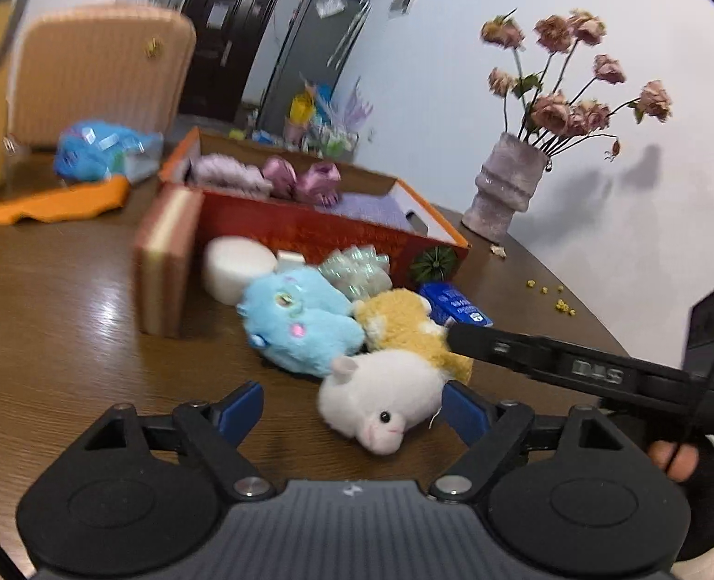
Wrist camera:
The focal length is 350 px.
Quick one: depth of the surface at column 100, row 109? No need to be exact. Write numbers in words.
three hundred sixty millimetres

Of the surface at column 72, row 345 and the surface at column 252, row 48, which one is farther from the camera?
the surface at column 252, row 48

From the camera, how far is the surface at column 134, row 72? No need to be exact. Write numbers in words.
three hundred fifty millimetres

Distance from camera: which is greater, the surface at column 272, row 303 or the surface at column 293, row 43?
the surface at column 293, row 43

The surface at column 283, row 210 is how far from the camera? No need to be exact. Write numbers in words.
two hundred ninety-one millimetres

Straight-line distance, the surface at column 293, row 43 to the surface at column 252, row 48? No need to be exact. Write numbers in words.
one thousand seven hundred eighty-three millimetres

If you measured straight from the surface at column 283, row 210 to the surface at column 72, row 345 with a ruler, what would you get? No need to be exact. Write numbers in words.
two hundred three millimetres

